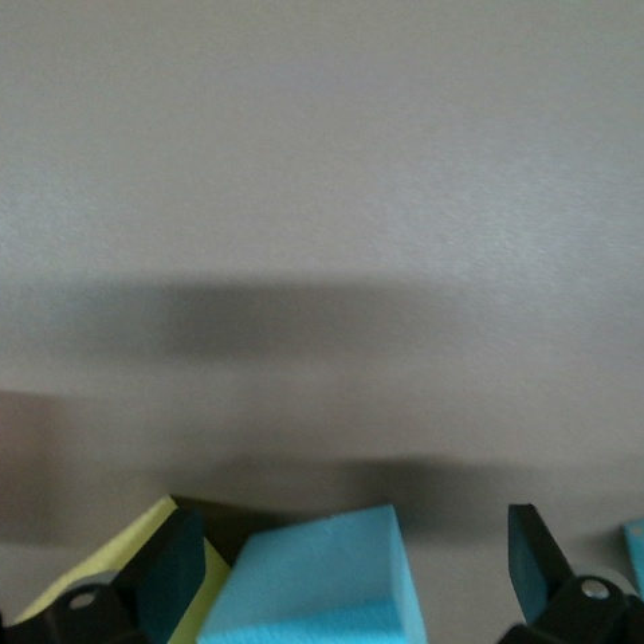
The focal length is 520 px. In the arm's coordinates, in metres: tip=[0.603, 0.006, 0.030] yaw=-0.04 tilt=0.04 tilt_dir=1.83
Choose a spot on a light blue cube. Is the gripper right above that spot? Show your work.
Light blue cube: at (318, 592)
Going straight down, the gripper lands at: (363, 472)
Offset right in the image ~ -0.011 m
Offset up in the image ~ -0.018 m
Image right, in the arm's axes = (cos(yaw), sin(yaw)) = (cos(-0.04), sin(-0.04)) = (0.999, -0.040)
Image up, in the arm's axes = (-sin(yaw), cos(yaw)) = (0.040, 0.999)
Move = offset right * image right + offset up * image up = -0.011 * (0.999, -0.040) + (-0.018) * (0.040, 0.999) = (-0.012, -0.018) m
Goal = tip + move = (0.603, 0.006) + (-0.012, -0.018) = (0.591, -0.012) m
Length of the move = sqrt((-0.012)**2 + (-0.018)**2) = 0.022 m
Lined up (within 0.02 m)? 0.022 >= 0.02, so no
